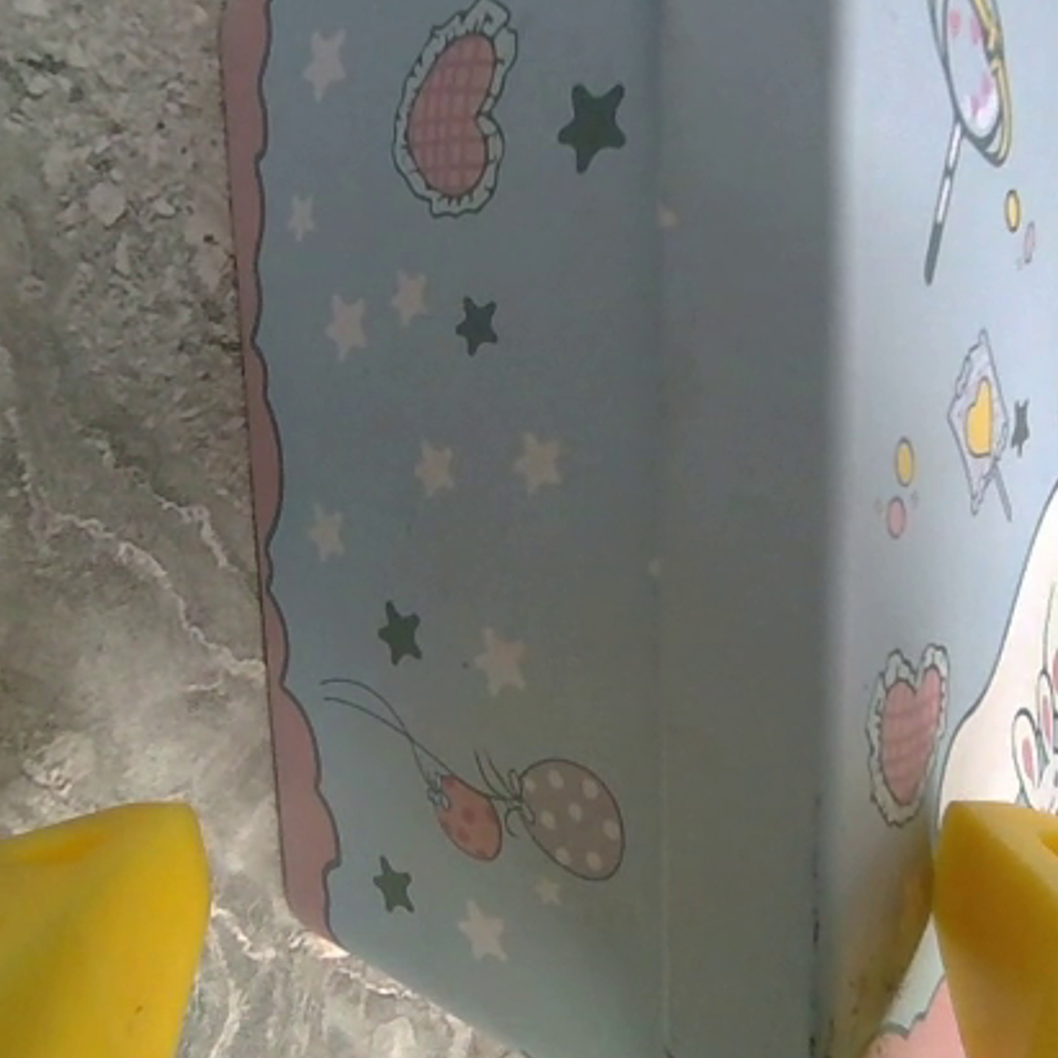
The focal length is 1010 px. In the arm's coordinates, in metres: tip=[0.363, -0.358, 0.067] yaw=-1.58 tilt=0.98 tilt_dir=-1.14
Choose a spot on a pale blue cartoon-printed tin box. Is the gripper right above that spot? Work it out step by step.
Pale blue cartoon-printed tin box: at (729, 240)
Where the gripper would land: (553, 853)
Error right in the image ~ -0.006 m (measured in the arm's xy plane; from this camera angle, the point appears right of the landing spot)
Error up in the image ~ 0.054 m
Image right, in the arm's axes = (cos(yaw), sin(yaw)) = (cos(-1.58), sin(-1.58)) = (-0.009, -1.000)
Image up, in the arm's axes = (-sin(yaw), cos(yaw)) = (1.000, -0.009)
Move = error right * image right + error up * image up = -0.006 * (-0.009, -1.000) + 0.054 * (1.000, -0.009) = (0.054, 0.006) m
Goal = tip + move = (0.363, -0.358) + (0.054, 0.006) = (0.417, -0.352) m
Length of the move = sqrt(0.054**2 + 0.006**2) = 0.054 m
Lined up (within 0.02 m)? 0.054 >= 0.02, so no
